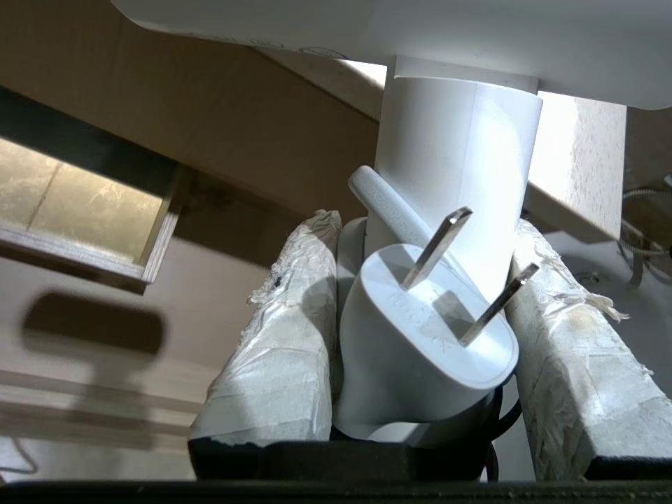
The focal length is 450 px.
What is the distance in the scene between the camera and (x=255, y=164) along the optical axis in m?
0.55

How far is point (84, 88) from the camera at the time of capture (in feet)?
1.56

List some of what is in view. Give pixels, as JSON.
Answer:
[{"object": "hair dryer", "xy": [457, 161]}, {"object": "plug", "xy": [421, 337]}]

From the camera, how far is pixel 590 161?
42.8 cm

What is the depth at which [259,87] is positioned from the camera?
387mm

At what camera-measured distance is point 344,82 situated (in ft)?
1.05

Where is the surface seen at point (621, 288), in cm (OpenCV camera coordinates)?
(66.2, 8.5, 97.2)

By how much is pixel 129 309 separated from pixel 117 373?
9.5 centimetres

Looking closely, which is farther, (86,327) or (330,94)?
(86,327)

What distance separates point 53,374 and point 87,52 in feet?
1.46

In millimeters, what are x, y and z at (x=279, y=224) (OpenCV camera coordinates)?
(-105, -53, 866)

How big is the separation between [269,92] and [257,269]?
479 millimetres

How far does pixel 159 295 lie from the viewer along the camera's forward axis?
28.80 inches

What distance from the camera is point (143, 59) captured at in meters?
0.40

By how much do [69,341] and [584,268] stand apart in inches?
36.74

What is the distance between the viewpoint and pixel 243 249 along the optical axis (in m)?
0.82

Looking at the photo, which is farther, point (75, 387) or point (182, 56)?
point (75, 387)

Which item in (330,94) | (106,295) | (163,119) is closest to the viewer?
(330,94)
